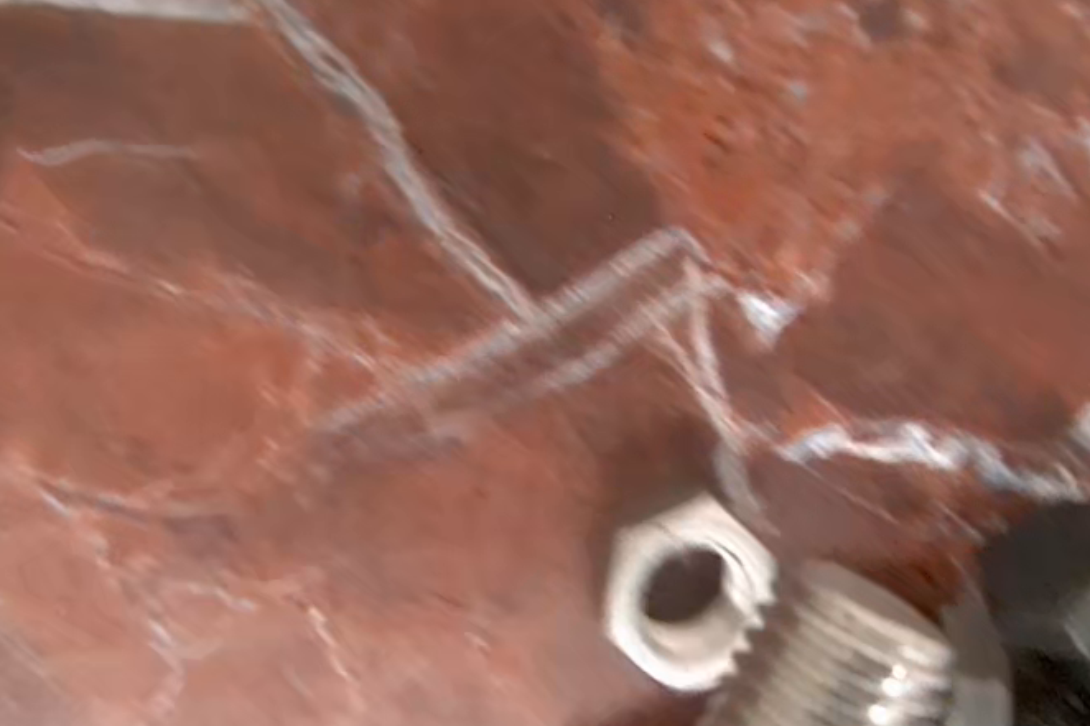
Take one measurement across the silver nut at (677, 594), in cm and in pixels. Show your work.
Real size ≈ 2.5 cm
Opposite edges: (638, 666), (726, 508)
Size in the image = √((726 - 638)² + (666 - 508)²) = 181 px
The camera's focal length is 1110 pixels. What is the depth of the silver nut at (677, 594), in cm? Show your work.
Depth = focal length × real size / size in the image = 1110 × 2.5 / 181 = 15.3 cm
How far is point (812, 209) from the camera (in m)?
0.158
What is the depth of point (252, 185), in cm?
14.4
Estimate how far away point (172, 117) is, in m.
0.141
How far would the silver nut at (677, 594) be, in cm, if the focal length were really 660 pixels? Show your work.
Depth = focal length × real size / size in the image = 660 × 2.5 / 181 = 9.1 cm
